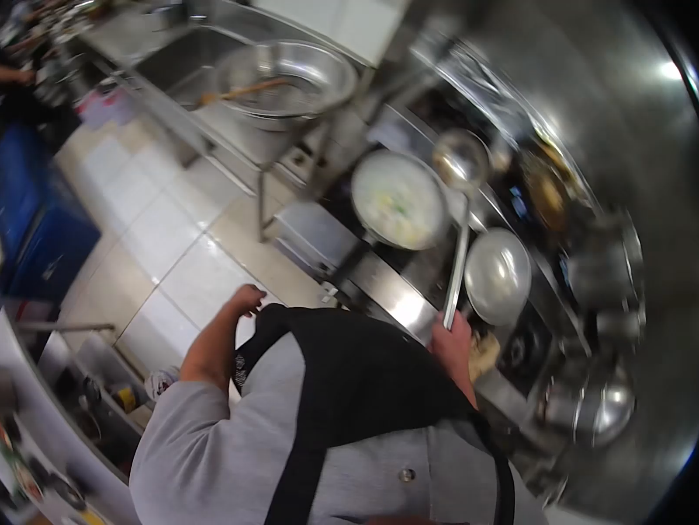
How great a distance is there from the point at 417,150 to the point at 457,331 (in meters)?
0.64

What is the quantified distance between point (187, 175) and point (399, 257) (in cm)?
133.7

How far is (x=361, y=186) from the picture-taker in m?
0.67

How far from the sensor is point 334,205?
2.335 feet

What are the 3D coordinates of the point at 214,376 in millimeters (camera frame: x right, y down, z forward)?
(-198, 172, 339)

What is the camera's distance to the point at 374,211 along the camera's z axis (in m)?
0.68

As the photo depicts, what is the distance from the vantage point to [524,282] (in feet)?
2.54

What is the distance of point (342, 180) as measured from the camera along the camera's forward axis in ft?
2.37

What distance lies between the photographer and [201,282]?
1.18 meters

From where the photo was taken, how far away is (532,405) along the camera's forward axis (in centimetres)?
84.4

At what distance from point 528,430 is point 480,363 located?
1.977 ft

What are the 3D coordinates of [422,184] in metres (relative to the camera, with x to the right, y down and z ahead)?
(0.212, -0.222, 0.731)

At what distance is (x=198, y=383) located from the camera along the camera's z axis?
27.8 cm

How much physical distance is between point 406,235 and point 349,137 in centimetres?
42.7

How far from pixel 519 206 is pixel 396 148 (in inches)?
20.56

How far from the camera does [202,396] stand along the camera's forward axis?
0.24m

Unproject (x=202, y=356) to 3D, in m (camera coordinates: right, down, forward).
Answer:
(-0.224, 0.148, 0.351)
